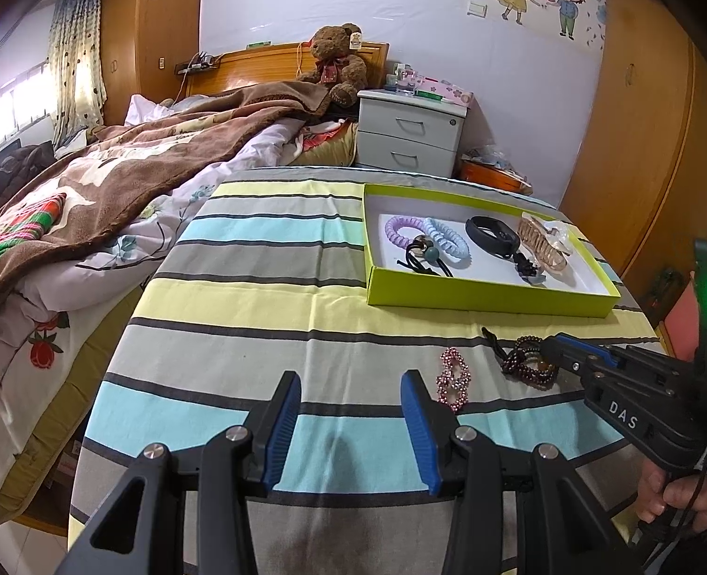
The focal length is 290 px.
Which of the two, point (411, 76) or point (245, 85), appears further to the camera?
point (245, 85)

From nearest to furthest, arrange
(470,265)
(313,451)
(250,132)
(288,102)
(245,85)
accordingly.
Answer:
(313,451) → (470,265) → (250,132) → (288,102) → (245,85)

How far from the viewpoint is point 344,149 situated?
1014 mm

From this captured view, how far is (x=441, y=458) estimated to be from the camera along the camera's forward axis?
69mm

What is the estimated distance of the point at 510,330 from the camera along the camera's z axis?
0.678 ft

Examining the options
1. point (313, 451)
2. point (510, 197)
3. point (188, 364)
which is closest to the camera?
point (313, 451)

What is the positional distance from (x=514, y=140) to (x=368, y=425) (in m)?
1.537

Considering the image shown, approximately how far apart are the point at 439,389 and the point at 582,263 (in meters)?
0.274

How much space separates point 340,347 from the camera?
0.183 meters

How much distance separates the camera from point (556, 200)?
4.050ft

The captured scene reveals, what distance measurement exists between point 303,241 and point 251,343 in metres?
0.120

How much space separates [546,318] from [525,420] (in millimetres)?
112

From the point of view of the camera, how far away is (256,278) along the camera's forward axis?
0.734 feet

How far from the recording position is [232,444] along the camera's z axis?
0.225 feet

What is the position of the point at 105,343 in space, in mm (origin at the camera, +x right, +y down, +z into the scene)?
(-447, 92, 366)

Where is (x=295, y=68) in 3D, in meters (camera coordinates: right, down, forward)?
(-0.322, -1.244, 1.260)

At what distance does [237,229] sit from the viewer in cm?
27.7

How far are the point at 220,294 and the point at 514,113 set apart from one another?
5.007 ft

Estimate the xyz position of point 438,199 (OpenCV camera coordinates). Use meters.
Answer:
(0.097, -0.101, 0.310)

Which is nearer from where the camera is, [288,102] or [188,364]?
[188,364]

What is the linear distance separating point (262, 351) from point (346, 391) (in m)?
0.060

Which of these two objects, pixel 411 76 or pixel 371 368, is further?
pixel 411 76

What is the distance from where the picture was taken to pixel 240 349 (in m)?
0.174
